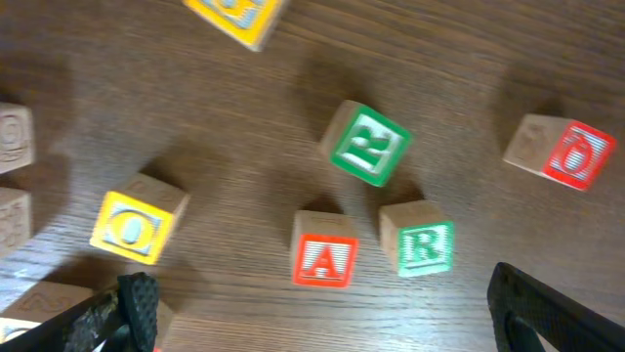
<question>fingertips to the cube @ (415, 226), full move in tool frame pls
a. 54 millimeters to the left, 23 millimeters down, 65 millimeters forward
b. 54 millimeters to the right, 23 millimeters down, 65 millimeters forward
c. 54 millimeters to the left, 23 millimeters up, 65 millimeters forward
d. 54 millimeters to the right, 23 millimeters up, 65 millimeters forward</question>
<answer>b. 54 millimeters to the right, 23 millimeters down, 65 millimeters forward</answer>
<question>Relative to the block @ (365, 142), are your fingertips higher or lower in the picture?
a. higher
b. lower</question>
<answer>b. lower</answer>
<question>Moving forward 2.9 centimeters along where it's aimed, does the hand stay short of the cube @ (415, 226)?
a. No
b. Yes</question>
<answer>b. Yes</answer>
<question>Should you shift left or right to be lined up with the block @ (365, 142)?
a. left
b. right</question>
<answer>b. right</answer>
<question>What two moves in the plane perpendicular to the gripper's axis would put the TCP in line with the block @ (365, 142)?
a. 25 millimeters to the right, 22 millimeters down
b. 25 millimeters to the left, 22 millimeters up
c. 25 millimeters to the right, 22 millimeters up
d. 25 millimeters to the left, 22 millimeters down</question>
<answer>c. 25 millimeters to the right, 22 millimeters up</answer>
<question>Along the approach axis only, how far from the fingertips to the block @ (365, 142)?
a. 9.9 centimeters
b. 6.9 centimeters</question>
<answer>b. 6.9 centimeters</answer>
